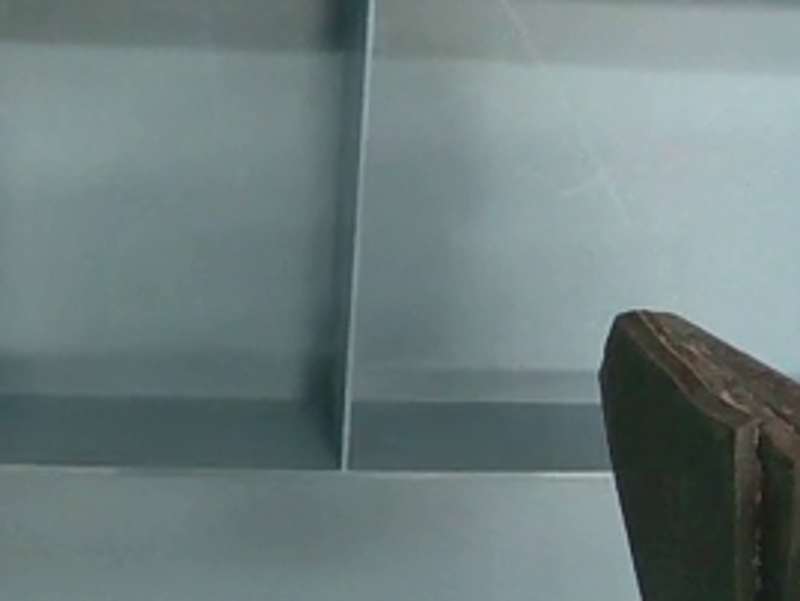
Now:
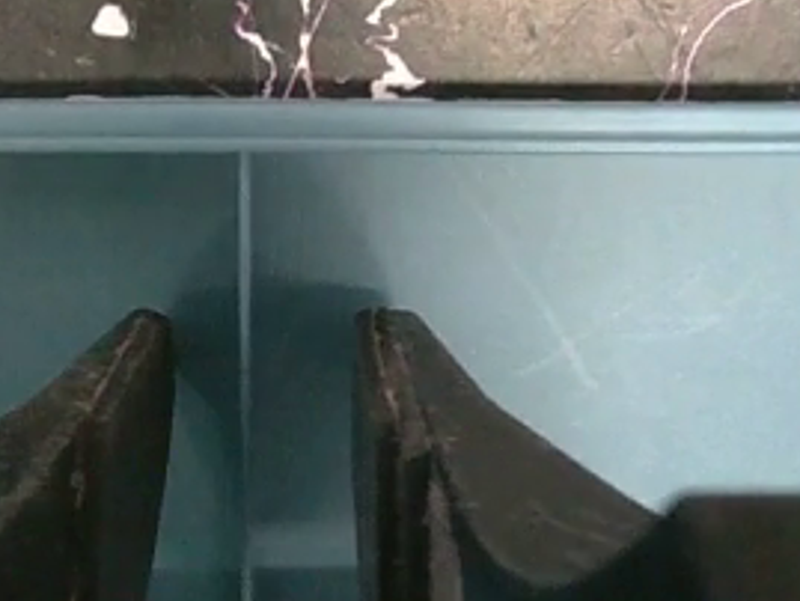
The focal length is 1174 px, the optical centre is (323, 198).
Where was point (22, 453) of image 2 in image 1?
on the gripper
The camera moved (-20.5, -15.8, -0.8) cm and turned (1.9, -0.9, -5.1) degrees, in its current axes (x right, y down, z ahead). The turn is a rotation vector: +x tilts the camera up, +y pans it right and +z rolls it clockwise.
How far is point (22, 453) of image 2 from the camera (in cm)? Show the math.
In image 1: it moves with the camera, so can't triangulate
Depth by eye: about 9.2 cm
